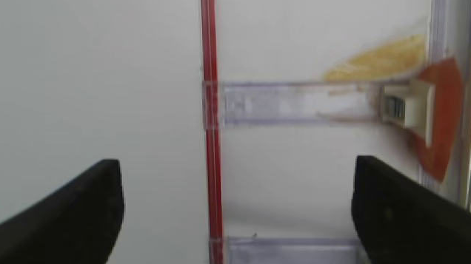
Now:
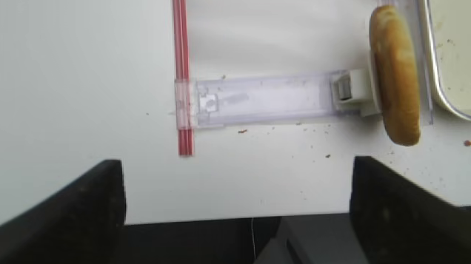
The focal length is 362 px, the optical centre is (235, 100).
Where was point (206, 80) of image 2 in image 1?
[238, 236]
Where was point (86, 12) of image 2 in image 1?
[123, 170]
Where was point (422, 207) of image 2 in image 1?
on the gripper
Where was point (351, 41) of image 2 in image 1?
hidden
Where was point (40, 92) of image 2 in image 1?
hidden
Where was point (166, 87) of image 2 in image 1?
[201, 241]
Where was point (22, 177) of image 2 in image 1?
out of view
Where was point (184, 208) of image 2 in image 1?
out of view
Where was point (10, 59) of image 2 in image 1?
hidden
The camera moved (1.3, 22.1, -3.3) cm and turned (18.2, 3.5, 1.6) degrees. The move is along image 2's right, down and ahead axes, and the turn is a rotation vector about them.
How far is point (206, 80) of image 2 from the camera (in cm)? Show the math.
Same point in image 1: (238, 236)
Lens distortion: small
Corrected for the turn = (238, 236) rotated by (-18.2, -3.5, -1.6) degrees = (220, 391)
Disparity in y = 391 − 80 = 311 px
Pixels from centre = 391 − 100 = 291 px
Depth = (focal length × move down − pixels from centre × move ahead) ÷ disparity = (362 × 22.1 − 291 × (-3.3)) ÷ 311 = (8000.2 − (-960.3)) ÷ 311 = 8960.5 ÷ 311 = 28.8 cm
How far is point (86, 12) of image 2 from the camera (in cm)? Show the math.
Same point in image 1: (123, 170)
Lens distortion: small
Corrected for the turn = (123, 170) rotated by (-18.2, -3.5, -1.6) degrees = (86, 309)
Disparity in y = 309 − 12 = 297 px
Pixels from centre = 309 − 100 = 209 px
Depth = (focal length × move down − pixels from centre × move ahead) ÷ disparity = (362 × 22.1 − 209 × (-3.3)) ÷ 297 = (8000.2 − (-689.7)) ÷ 297 = 8689.9 ÷ 297 = 29.3 cm
